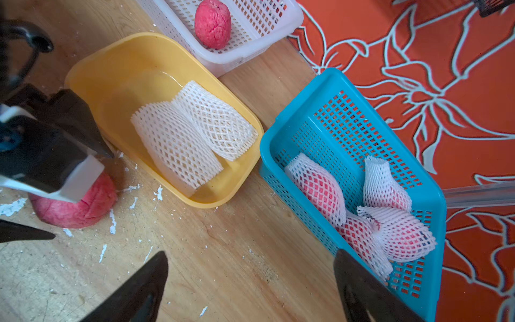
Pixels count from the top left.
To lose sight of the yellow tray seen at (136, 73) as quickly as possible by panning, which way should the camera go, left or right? Right.
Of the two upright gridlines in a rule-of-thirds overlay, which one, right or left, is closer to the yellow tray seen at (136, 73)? Left.
